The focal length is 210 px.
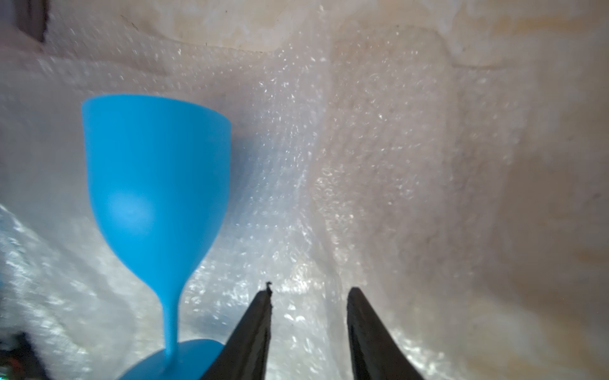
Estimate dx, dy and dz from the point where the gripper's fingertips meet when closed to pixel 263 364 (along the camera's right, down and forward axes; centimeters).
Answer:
(-2.1, 2.9, 0.7)

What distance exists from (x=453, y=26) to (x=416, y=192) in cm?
10.9

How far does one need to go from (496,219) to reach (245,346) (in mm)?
154

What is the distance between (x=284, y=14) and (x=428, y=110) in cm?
14.3

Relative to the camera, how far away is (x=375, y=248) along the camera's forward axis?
0.147 meters

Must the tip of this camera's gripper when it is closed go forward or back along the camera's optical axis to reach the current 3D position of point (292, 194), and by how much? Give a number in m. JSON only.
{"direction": "forward", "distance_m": 0.064}

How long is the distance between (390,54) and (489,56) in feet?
0.200

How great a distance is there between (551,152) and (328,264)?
0.150m

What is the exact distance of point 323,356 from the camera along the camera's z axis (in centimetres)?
15.6

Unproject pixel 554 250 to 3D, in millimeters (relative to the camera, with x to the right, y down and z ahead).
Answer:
(145, 34, 124)

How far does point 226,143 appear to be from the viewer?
0.141 metres

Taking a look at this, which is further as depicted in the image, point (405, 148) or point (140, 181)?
point (405, 148)

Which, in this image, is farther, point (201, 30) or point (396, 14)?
point (201, 30)

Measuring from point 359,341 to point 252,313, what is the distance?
42mm

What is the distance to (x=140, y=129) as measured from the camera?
0.109 metres

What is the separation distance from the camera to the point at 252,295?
174 millimetres

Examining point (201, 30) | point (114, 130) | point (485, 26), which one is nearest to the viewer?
point (114, 130)

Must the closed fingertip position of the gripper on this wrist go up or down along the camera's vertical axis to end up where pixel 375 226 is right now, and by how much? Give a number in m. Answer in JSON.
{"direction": "up", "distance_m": 0.025}

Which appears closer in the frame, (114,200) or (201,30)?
(114,200)

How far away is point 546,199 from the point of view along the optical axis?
126mm

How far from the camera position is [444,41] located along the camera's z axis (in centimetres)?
14.5

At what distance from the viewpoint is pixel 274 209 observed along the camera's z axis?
16.3cm

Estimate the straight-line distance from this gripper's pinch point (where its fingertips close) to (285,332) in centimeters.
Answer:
9.1

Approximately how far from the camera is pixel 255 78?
0.184 metres

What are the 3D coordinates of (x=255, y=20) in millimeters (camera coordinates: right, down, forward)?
(-46, -143, 196)

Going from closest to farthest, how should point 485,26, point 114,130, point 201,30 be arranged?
1. point 114,130
2. point 485,26
3. point 201,30

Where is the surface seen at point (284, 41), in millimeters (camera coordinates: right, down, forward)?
(-18, -116, 182)
